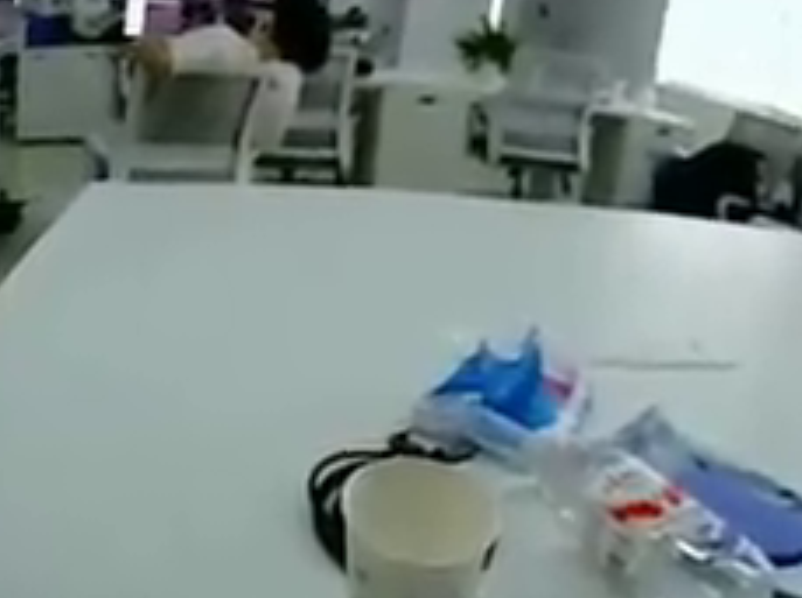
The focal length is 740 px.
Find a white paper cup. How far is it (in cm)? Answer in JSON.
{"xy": [422, 519], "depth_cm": 32.6}
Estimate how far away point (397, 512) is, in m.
0.327
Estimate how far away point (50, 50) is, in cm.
414.7
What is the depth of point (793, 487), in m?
0.514
